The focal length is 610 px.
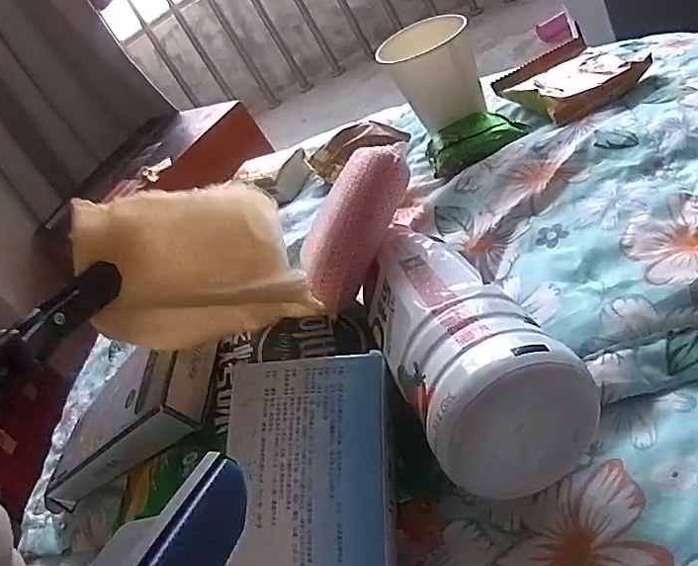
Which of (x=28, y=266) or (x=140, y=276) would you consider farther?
(x=28, y=266)

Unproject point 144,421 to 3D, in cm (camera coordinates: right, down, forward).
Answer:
(-10.7, 6.9, 29.5)

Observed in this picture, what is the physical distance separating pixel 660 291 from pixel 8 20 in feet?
5.091

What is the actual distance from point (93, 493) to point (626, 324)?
37.3cm

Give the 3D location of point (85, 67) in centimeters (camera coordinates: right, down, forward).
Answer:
(-69.1, -52.9, 137.8)

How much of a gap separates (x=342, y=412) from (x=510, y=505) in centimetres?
8.3

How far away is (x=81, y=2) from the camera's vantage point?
1206mm

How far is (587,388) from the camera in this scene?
0.672 ft

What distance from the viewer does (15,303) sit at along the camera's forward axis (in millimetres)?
1310

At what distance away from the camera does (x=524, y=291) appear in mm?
308

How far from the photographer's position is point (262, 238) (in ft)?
1.003

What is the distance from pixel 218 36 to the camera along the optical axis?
2337mm

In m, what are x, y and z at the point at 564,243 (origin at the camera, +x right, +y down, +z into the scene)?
(0.116, -0.022, 0.316)

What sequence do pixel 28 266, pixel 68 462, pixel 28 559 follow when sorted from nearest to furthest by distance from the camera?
pixel 68 462 → pixel 28 559 → pixel 28 266

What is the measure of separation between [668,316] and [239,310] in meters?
0.203

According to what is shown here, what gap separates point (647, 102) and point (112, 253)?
34.8 centimetres

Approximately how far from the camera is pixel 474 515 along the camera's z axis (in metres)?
0.249

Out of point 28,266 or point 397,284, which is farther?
point 28,266

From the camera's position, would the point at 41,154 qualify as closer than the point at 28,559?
No

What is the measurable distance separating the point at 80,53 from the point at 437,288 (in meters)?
1.422

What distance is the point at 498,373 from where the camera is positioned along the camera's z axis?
199 mm

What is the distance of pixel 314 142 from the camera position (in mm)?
602

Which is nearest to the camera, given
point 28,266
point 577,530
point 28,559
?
point 577,530
